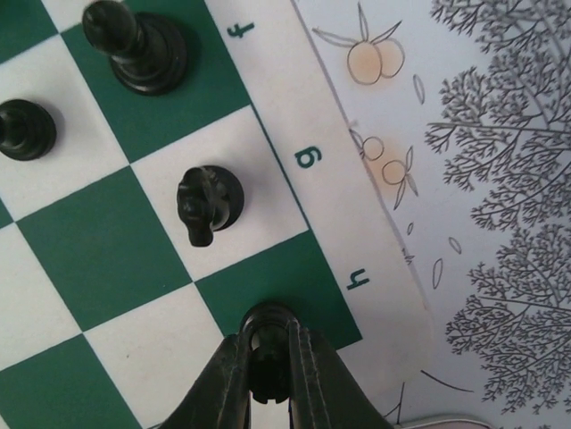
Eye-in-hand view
Measure the point at <316, 172> to the point at <346, 242>, straight line.
(1) 17.4 cm
(2) 8.7 cm
(3) 4.4 cm
(4) 2.2 cm
(4) 2.2 cm
Measure the point at <112, 106> to the point at <132, 385>, straight line.
(1) 8.2 cm
(2) 5.4 cm
(1) 8.2 cm
Measure the point at <5, 340> to the point at <142, 347>, straight line.
(1) 8.4 cm
(2) 4.1 cm
(3) 17.4 cm
(4) 36.0 cm
(2) 4.1 cm
Report the depth value at the point at <346, 242>.
(1) 5.4 cm
(2) 11.0 cm
(2) 11.0 cm
